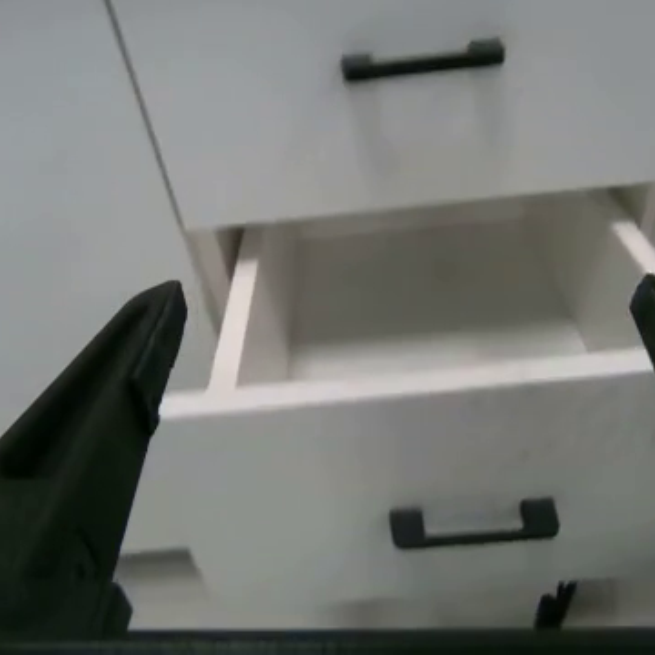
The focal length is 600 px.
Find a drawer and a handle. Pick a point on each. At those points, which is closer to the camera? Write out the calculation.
Drawer: pixel (290, 144), depth: about 40.2 cm
Handle: pixel (484, 53), depth: about 35.5 cm
Compare the depths: 35.5 < 40.2
Answer: handle
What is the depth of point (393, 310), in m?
0.62
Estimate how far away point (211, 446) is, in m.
0.34
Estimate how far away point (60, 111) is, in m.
0.38
